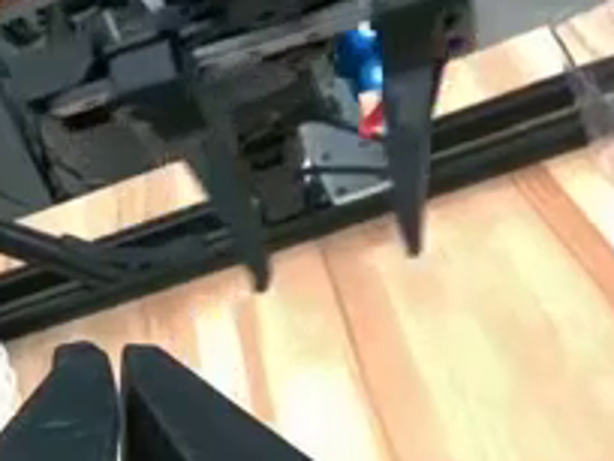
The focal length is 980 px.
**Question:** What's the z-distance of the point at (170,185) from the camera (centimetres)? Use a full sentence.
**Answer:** The z-distance from the camera to the point at (170,185) is 86.6 centimetres.

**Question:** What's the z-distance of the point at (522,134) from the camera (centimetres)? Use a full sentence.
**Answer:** The z-distance from the camera to the point at (522,134) is 76.6 centimetres.

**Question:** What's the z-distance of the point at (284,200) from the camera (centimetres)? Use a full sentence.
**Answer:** The z-distance from the camera to the point at (284,200) is 75.0 centimetres.

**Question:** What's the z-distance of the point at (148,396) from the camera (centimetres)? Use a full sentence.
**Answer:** The z-distance from the camera to the point at (148,396) is 8.9 centimetres.

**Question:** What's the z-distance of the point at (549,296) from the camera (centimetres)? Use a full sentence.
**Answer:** The z-distance from the camera to the point at (549,296) is 64.4 centimetres.

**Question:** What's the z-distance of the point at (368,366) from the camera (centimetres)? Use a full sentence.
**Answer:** The z-distance from the camera to the point at (368,366) is 63.4 centimetres.

